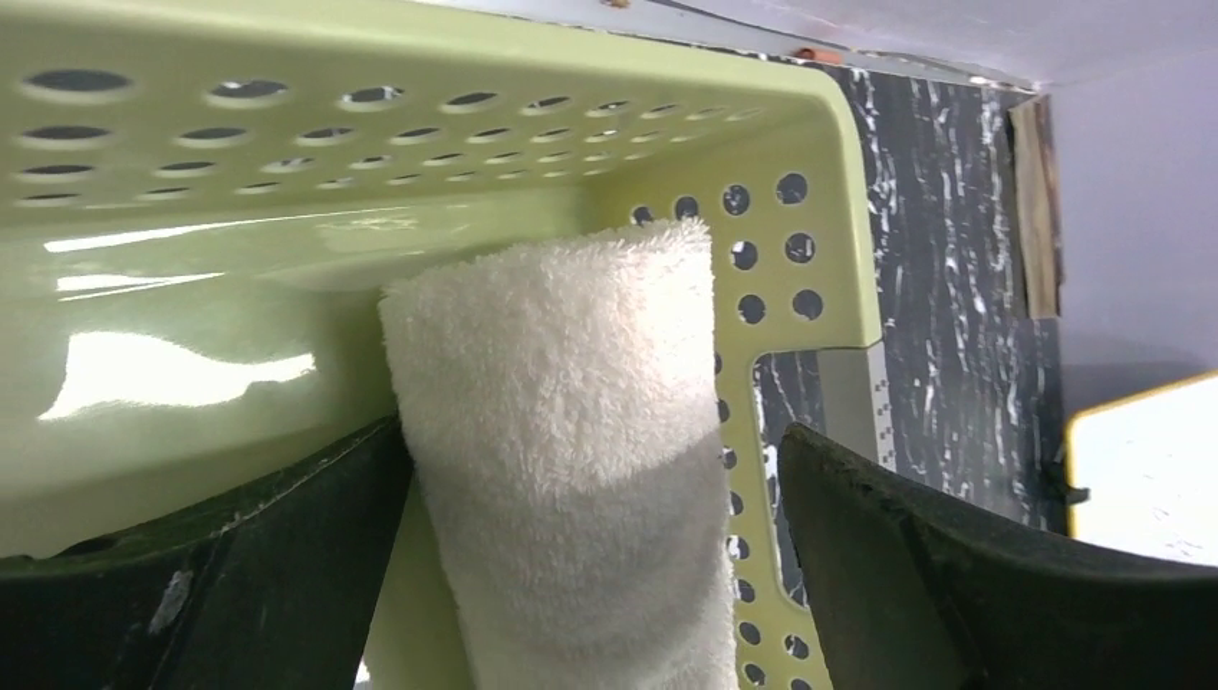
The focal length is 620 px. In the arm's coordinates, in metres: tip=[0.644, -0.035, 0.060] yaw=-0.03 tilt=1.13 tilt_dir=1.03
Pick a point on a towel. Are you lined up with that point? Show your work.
Towel: pixel (552, 337)
Spot straight below the gripper: (589, 429)
Gap right in the picture ~ -0.033 m
Gap up in the picture ~ 0.020 m
Picture right, in the arm's axes = (cos(yaw), sin(yaw)) = (cos(-0.03), sin(-0.03)) = (1.000, -0.030)
Picture up, in the arm's axes = (-sin(yaw), cos(yaw)) = (0.030, 1.000)
Move = gap right * picture right + gap up * picture up = -0.033 * (1.000, -0.030) + 0.020 * (0.030, 1.000) = (-0.032, 0.021) m
Target = tip + move = (0.644, -0.035) + (-0.032, 0.021) = (0.612, -0.014) m
Length of the move = sqrt((-0.032)**2 + 0.021**2) = 0.038 m
Lined up (within 0.02 m)? 0.038 >= 0.02, so no
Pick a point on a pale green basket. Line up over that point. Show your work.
Pale green basket: pixel (272, 150)
Spot straight below the gripper: (589, 429)
Gap right in the picture ~ -0.075 m
Gap up in the picture ~ 0.046 m
Picture right, in the arm's axes = (cos(yaw), sin(yaw)) = (cos(-0.03), sin(-0.03)) = (1.000, -0.030)
Picture up, in the arm's axes = (-sin(yaw), cos(yaw)) = (0.030, 1.000)
Move = gap right * picture right + gap up * picture up = -0.075 * (1.000, -0.030) + 0.046 * (0.030, 1.000) = (-0.074, 0.048) m
Target = tip + move = (0.644, -0.035) + (-0.074, 0.048) = (0.570, 0.013) m
Length of the move = sqrt((-0.074)**2 + 0.048**2) = 0.088 m
Lined up to begin with (within 0.02 m)? 0.088 >= 0.02, so no
